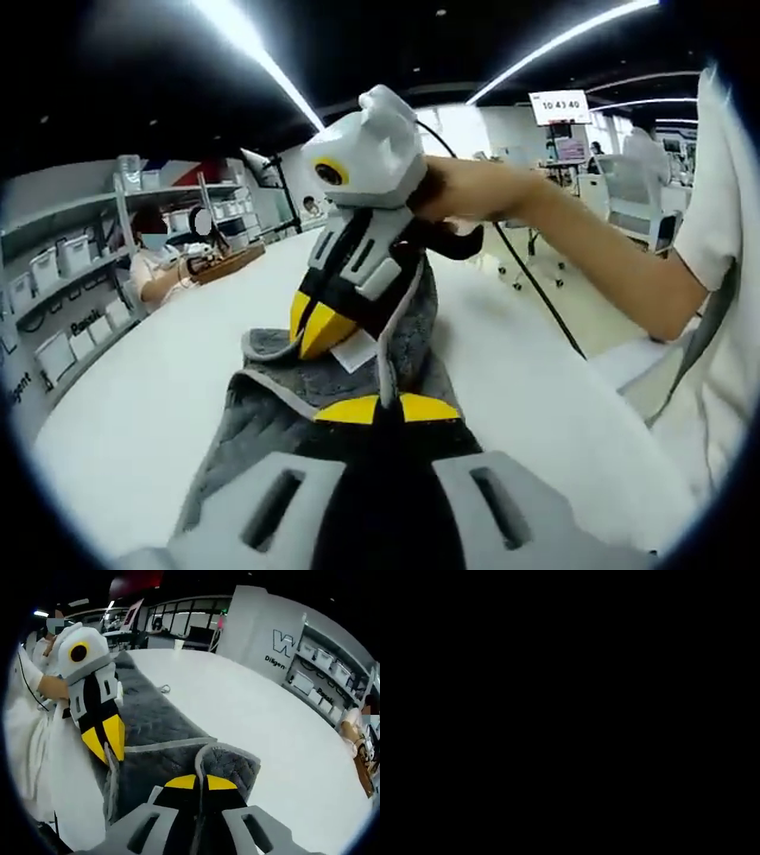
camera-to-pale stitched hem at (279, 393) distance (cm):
13.4
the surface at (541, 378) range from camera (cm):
12.7
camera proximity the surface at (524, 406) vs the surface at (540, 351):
surface at (524, 406)
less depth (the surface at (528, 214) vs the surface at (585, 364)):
surface at (585, 364)
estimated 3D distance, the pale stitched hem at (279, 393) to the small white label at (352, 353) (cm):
6.1
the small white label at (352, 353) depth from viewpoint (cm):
17.4
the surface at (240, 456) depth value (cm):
11.1
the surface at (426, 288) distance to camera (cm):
18.5
